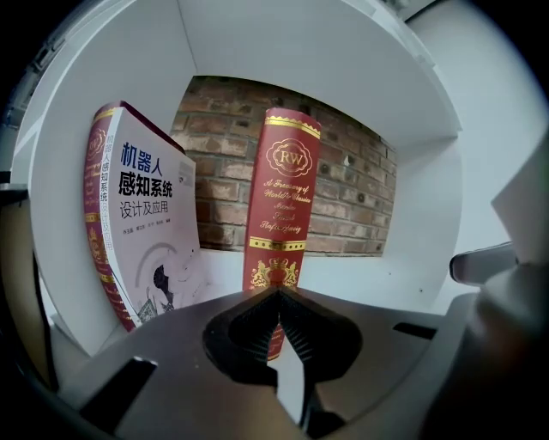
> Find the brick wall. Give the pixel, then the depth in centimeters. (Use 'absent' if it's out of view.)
x=343, y=198, 40.3 centimeters
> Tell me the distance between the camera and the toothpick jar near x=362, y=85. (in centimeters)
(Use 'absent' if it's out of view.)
absent
